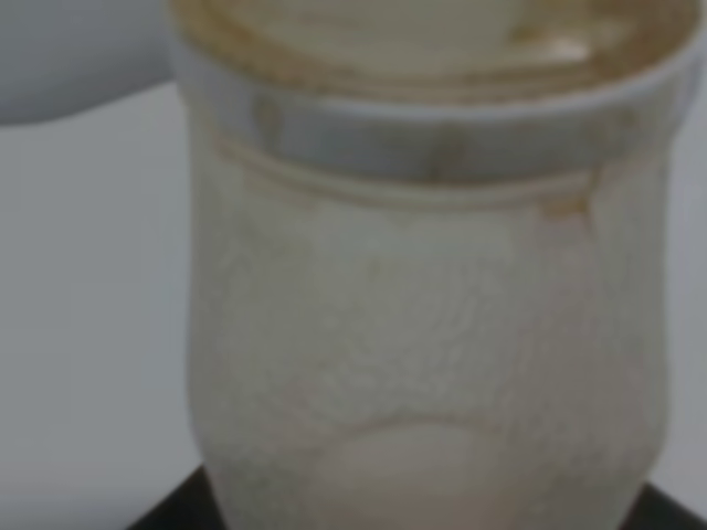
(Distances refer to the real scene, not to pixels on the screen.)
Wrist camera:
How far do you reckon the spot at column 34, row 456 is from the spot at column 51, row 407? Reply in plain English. Close to 15 mm.
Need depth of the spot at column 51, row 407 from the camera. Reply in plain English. I'd say 195 mm.
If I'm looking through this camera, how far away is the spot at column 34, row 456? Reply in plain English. Depth: 184 mm.
